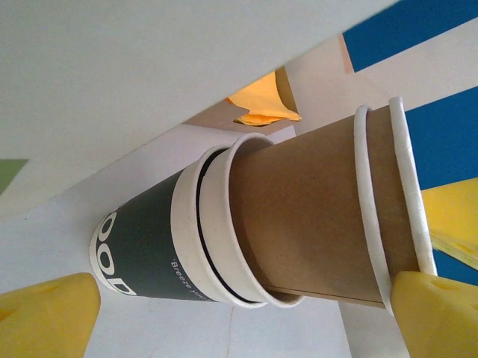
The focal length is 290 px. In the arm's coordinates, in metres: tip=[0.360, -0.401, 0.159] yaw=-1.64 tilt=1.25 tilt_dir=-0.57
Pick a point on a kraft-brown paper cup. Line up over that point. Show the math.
Kraft-brown paper cup: at (304, 209)
Going straight down, the gripper lands at: (41, 316)
Gap right in the image ≈ 0.014 m
Gap up in the image ≈ 0.028 m
Image right, in the arm's axes = (cos(yaw), sin(yaw)) = (cos(-1.64), sin(-1.64)) = (-0.069, -0.998)
Image up, in the arm's axes = (-sin(yaw), cos(yaw)) = (0.998, -0.069)
Move = gap right * image right + gap up * image up = 0.014 * (-0.069, -0.998) + 0.028 * (0.998, -0.069) = (0.027, -0.016) m
New position = tip + move = (0.360, -0.401) + (0.027, -0.016) = (0.387, -0.417) m
Distance to move = sqrt(0.027^2 + (-0.016)^2) = 0.031 m
Already lined up (within 0.02 m)? 0.031 >= 0.02, so no
